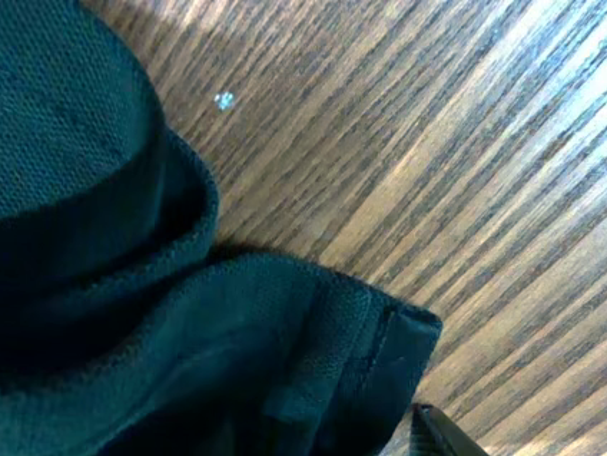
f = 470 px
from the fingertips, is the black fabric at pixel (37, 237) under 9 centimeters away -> yes
